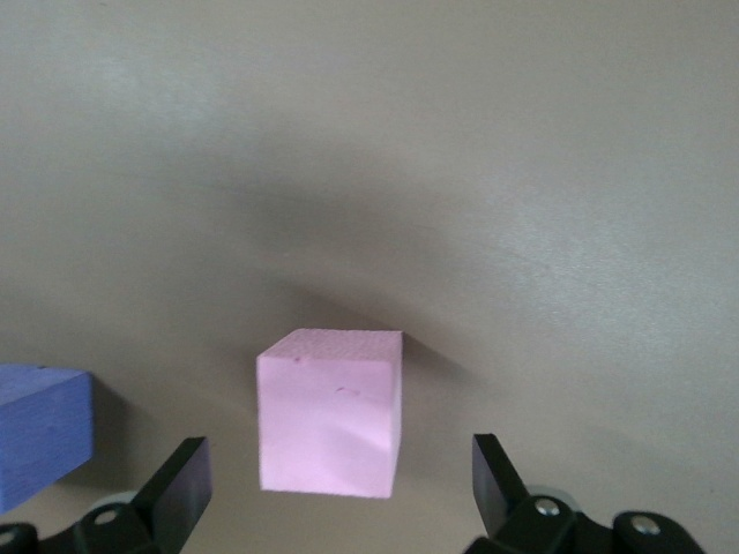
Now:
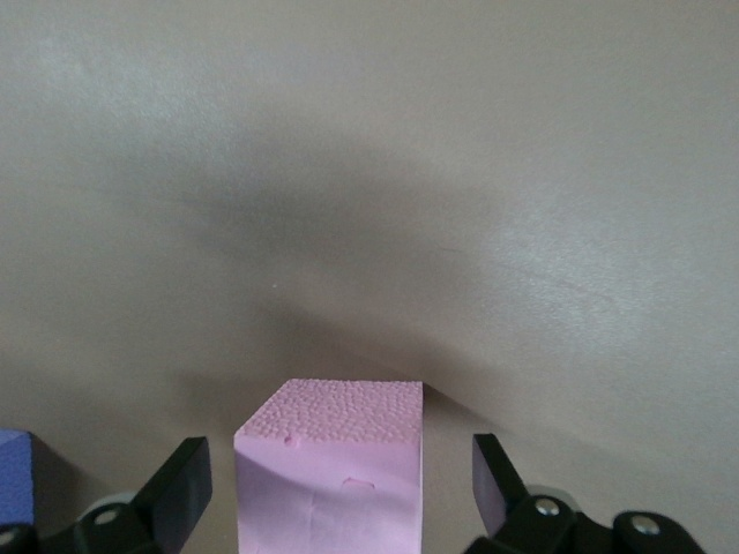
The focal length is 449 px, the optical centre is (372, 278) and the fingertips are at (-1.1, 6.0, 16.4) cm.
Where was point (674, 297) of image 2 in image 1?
[597, 265]
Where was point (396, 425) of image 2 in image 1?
[377, 352]
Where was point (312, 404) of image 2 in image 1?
[315, 342]
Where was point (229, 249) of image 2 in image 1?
[251, 226]
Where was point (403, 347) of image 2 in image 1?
[387, 305]
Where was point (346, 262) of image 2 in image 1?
[343, 237]
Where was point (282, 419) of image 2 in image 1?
[293, 349]
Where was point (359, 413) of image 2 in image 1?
[350, 347]
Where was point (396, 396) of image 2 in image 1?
[380, 338]
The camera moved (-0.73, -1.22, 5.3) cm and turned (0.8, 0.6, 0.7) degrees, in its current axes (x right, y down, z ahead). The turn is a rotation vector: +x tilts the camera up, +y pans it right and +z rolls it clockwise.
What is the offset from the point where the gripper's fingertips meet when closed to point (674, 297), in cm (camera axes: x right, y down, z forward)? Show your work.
Match in image 1: (597, 265)
Lens distortion: small
With the camera's turn undone = (597, 265) rotated by (-0.8, -0.6, -0.7) degrees = (591, 269)
Disparity in x = 591 - 674 = -83 px
Pixels from centre = 591 - 372 = 219 px
Depth = (focal length * move right - pixels from centre * move ahead) / disparity = (449 * (-0.73) - 219 * 5.3) / (-83) = (-327.77 - 1160.7) / (-83) = -1488.47 / (-83) = 17.9 cm
Right of the camera ≈ 12.2 cm
Down from the camera ≈ 0.7 cm
Offset = (right, down, depth) - fingertips = (12.2, 0.7, 17.9) - (-1.1, 6.0, 16.4) = (13.3, -5.3, 1.5) cm
If I closed now, would that point be between the fingertips? no
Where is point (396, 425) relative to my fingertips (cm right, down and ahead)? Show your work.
Match in image 1: (377, 352)
Lens distortion: small
With the camera's turn undone = (377, 352) rotated by (-0.8, -0.6, -0.7) degrees = (373, 358)
Disparity in y = 358 - 425 = -67 px
Pixels from centre = 358 - 278 = 80 px
Depth = (focal length * move down - pixels from centre * move ahead) / disparity = (449 * (-1.22) - 80 * 5.3) / (-67) = (-547.78 - 424) / (-67) = -971.78 / (-67) = 14.5 cm
Right of the camera = (x - centre x) * depth / focal length = (396 - 372) * 14.5 / 449 = 0.8 cm
Down from the camera = (y - centre y) * depth / focal length = (425 - 278) * 14.5 / 449 = 4.7 cm
Offset = (right, down, depth) - fingertips = (0.8, 4.7, 14.5) - (-1.1, 6.0, 16.4) = (1.9, -1.3, -1.9) cm
If I closed now, would that point be between the fingertips? maybe
